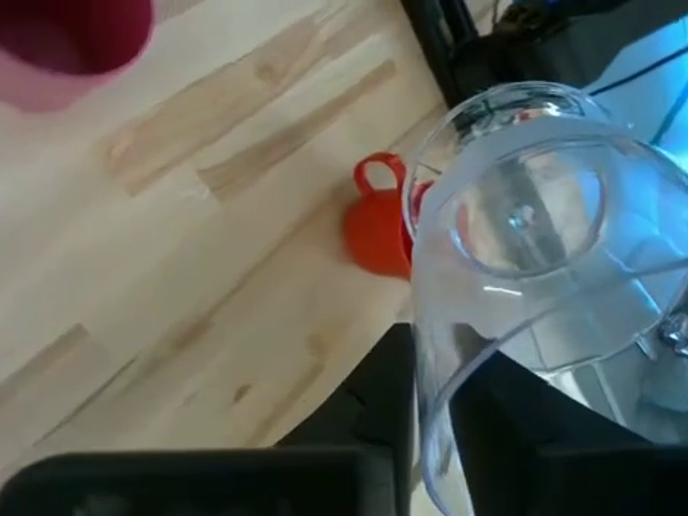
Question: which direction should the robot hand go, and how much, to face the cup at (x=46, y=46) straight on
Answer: left by 22.8 cm, up by 7.9 cm

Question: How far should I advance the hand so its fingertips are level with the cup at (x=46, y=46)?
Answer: approximately 22.7 cm

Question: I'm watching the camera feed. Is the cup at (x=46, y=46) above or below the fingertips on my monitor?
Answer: above

